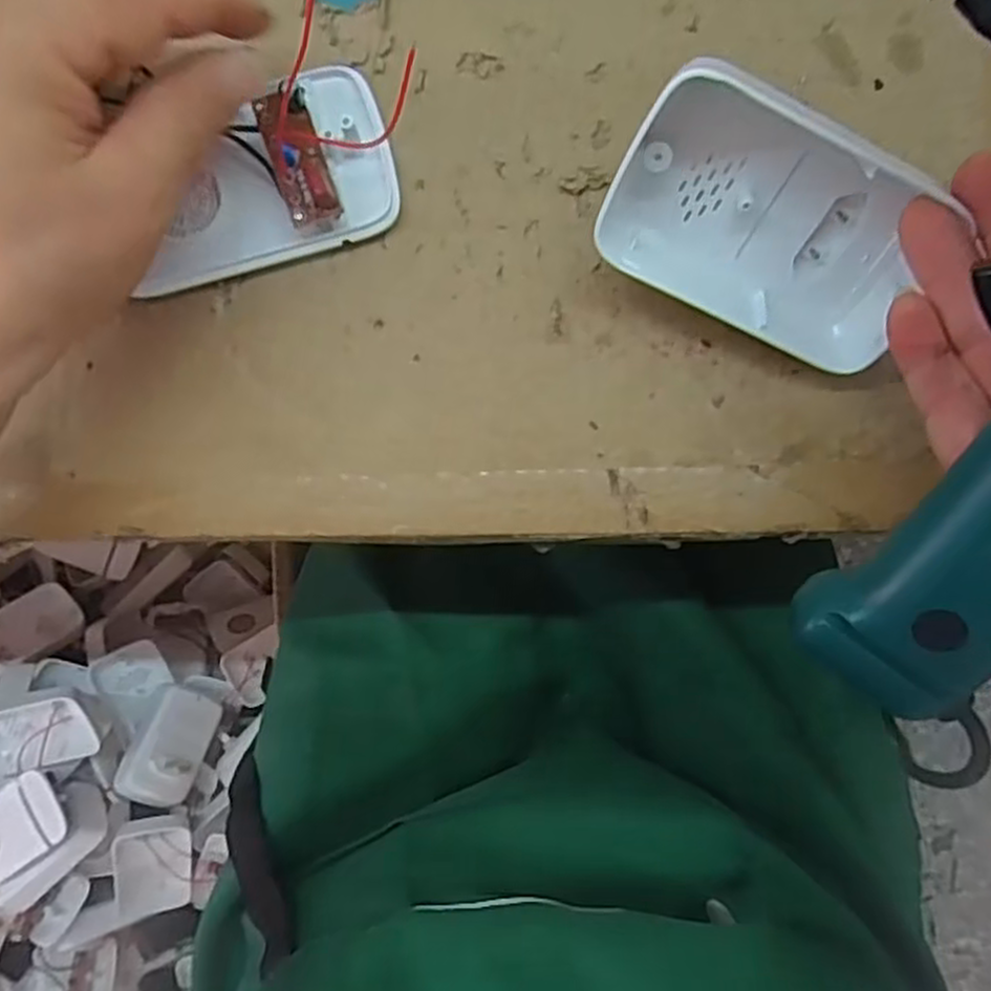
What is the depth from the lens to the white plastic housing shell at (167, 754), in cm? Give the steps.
Opposite edges: (196, 690), (139, 804)
Real span across the line of sight ~ 10.7 cm
Span in the image = sqrt((196 - 139)**2 + (804 - 690)**2) = 127 px
Focal length ~ 800 px
Depth = focal length * real span / span in the image = 800 * 10.7 / 127 = 67.4 cm
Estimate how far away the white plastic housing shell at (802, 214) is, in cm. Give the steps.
Opposite edges: (635, 134), (910, 287)
Real span across the line of sight ~ 9.5 cm
Span in the image = sqrt((910 - 635)**2 + (287 - 134)**2) = 315 px
Depth = focal length * real span / span in the image = 800 * 9.5 / 315 = 24.1 cm
